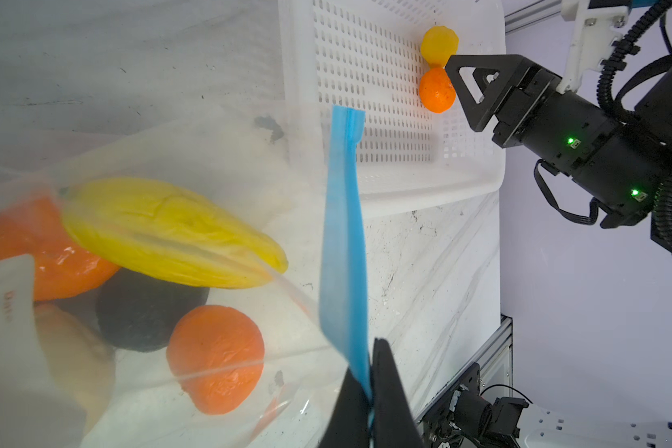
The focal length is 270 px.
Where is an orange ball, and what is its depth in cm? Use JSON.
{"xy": [216, 342], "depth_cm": 17.6}
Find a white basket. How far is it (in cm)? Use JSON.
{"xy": [427, 163], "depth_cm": 46.0}
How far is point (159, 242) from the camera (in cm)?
15.0
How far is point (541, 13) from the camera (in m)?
0.626
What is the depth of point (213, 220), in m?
0.168
